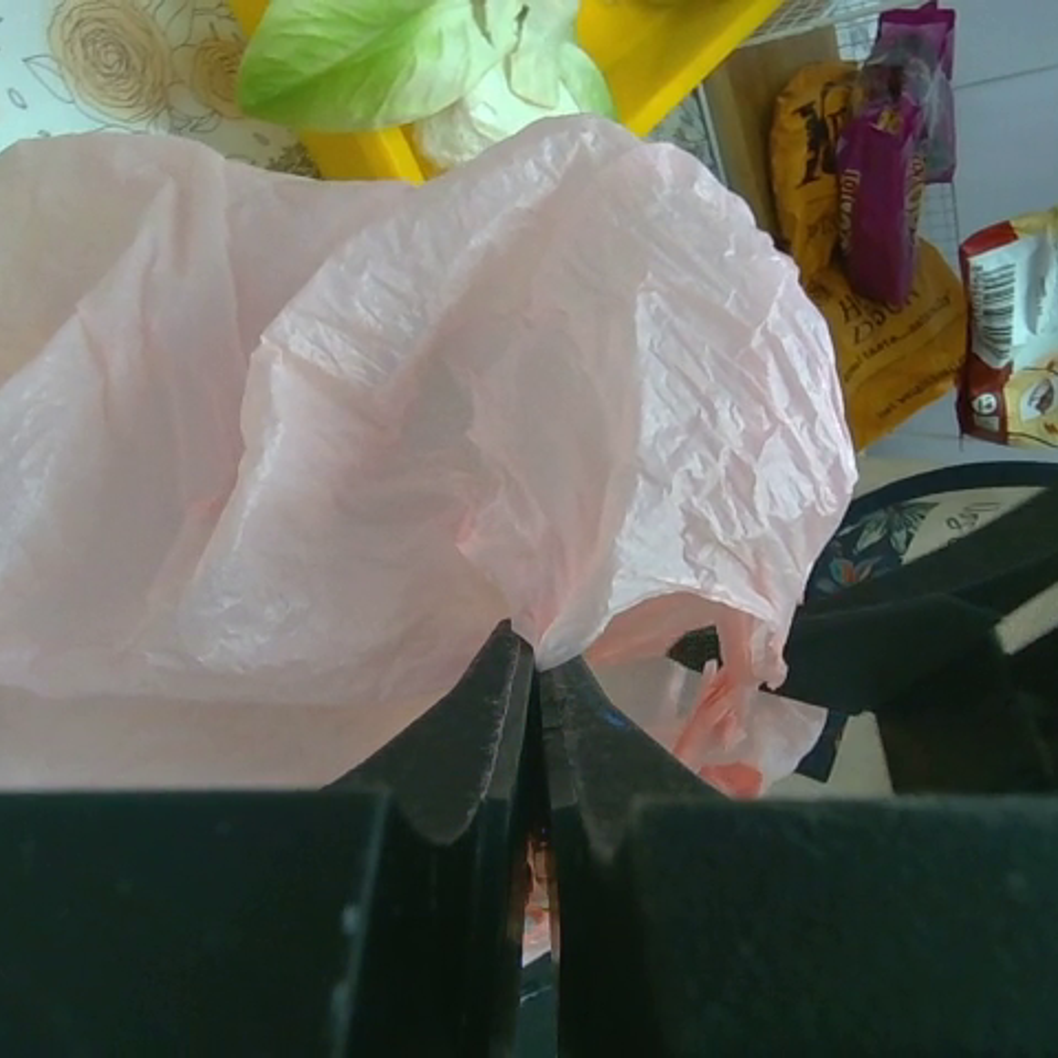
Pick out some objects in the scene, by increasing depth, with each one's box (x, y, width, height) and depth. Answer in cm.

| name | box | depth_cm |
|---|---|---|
| green leafy vegetable | [238, 0, 284, 132] | 26.6 |
| green leafy vegetable | [414, 0, 201, 170] | 30.9 |
| yellow plastic basket | [229, 0, 551, 183] | 45.3 |
| purple snack package | [838, 93, 88, 213] | 55.1 |
| purple snack package | [855, 0, 102, 183] | 55.7 |
| brown snack package | [769, 62, 199, 388] | 64.6 |

